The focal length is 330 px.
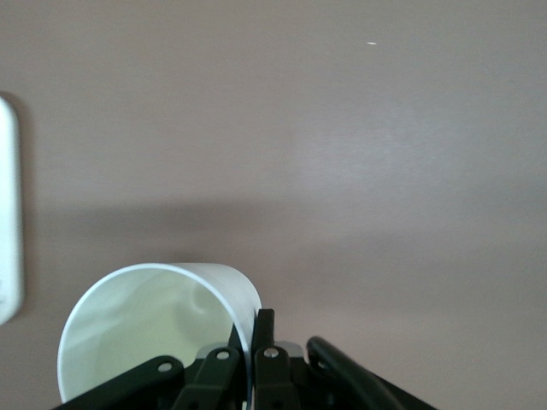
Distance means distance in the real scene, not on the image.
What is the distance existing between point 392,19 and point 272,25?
0.106 meters

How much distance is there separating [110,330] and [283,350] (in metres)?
0.083

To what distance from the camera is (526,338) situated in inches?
11.78

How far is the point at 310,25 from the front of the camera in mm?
291

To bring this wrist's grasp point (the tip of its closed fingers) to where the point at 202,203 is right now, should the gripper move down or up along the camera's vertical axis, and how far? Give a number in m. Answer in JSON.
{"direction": "up", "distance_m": 0.062}

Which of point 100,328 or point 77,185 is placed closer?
point 100,328

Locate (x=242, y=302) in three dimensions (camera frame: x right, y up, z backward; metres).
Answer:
(-0.015, -0.045, -0.153)

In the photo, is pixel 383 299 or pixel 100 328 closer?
pixel 100 328

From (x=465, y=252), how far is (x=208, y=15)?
0.314 meters

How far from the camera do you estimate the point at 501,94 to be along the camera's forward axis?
289 millimetres

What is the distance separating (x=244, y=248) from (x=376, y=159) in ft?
0.472

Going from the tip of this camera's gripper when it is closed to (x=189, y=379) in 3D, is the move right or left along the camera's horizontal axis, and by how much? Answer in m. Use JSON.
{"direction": "left", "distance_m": 0.018}

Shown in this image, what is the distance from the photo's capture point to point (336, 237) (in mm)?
300

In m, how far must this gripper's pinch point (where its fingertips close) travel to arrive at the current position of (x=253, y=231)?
0.144

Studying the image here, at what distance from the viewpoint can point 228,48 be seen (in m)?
0.294

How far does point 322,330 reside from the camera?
0.999 ft

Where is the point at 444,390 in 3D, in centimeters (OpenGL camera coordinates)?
(15.7, -17.1, -30.4)

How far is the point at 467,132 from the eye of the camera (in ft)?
0.957

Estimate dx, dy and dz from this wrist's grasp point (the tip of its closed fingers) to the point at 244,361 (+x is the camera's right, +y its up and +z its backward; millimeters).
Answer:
(-1, 0, 37)

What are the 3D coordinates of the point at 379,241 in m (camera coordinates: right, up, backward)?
(0.094, -0.032, -0.299)

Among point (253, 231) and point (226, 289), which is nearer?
point (226, 289)

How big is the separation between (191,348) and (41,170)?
0.233m

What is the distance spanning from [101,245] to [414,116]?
1.017 feet

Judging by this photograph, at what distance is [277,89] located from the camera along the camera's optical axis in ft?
0.967

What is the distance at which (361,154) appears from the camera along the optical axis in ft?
0.970
